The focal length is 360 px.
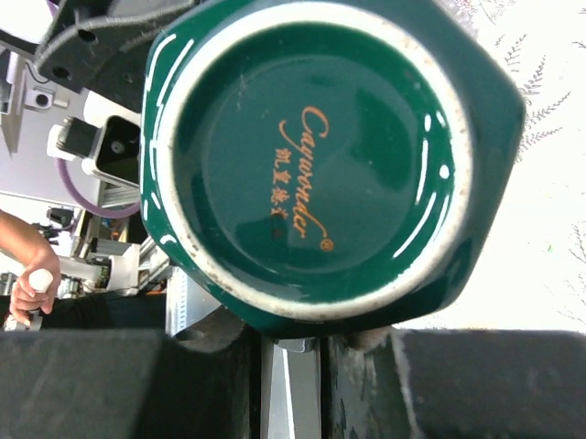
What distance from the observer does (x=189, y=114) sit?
0.216 ft

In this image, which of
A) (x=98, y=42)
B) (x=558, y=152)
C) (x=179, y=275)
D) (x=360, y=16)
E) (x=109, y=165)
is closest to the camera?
(x=360, y=16)

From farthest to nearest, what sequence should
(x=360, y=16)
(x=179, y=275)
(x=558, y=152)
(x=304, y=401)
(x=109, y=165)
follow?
(x=179, y=275), (x=304, y=401), (x=558, y=152), (x=109, y=165), (x=360, y=16)

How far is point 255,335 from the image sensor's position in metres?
0.074

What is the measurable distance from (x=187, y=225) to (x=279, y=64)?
0.035m

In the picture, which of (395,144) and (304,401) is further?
(304,401)

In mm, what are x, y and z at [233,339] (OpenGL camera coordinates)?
(-12, -22, -68)

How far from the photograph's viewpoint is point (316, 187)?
69mm

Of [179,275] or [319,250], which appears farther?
[179,275]

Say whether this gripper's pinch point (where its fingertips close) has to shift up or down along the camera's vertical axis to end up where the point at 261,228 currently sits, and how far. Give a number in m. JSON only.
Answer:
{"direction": "up", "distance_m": 0.018}

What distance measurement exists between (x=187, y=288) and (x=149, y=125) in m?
0.764

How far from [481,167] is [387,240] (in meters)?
0.021

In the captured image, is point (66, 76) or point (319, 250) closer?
point (319, 250)

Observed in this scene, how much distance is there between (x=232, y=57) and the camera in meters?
0.064

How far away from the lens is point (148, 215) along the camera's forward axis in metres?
0.068

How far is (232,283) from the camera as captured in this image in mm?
67

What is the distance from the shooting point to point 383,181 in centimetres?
6.8

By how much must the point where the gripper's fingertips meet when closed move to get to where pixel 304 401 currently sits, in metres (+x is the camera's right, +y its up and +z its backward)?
(0.011, -0.196, -0.283)

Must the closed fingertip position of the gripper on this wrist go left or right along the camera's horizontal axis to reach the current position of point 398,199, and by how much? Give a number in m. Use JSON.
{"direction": "right", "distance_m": 0.021}

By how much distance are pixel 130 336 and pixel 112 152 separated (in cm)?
24.3

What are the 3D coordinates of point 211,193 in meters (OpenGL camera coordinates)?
(-0.016, 0.006, -0.069)

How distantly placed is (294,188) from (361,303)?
2.5 centimetres

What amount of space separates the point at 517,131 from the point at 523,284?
0.842 ft

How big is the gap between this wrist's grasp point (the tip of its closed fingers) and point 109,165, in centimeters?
16.6

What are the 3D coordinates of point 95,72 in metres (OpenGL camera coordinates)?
(-0.105, 0.079, -0.186)

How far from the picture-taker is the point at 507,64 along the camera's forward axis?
1.030ft

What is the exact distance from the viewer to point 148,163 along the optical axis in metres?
0.067
